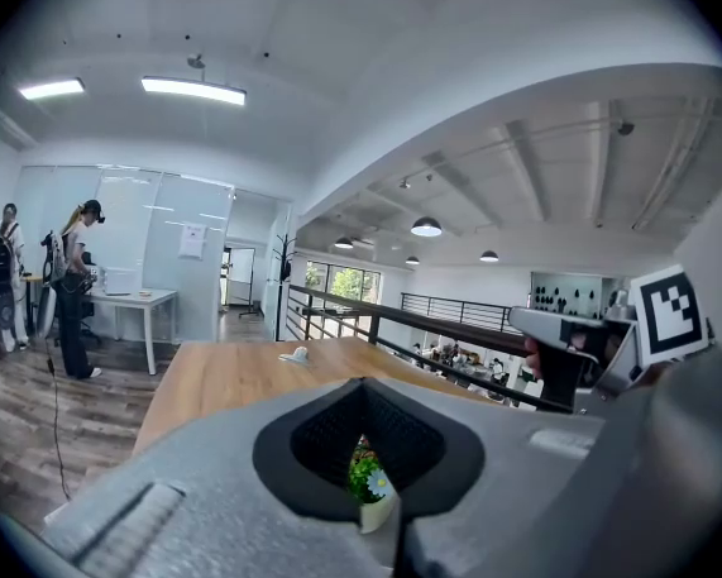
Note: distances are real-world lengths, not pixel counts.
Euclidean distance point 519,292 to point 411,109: 617.3 cm
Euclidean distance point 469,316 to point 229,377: 712.9 cm
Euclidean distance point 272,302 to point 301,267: 291.2 cm
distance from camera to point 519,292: 500.3 cm
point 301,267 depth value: 625.3 cm
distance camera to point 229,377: 57.1 cm
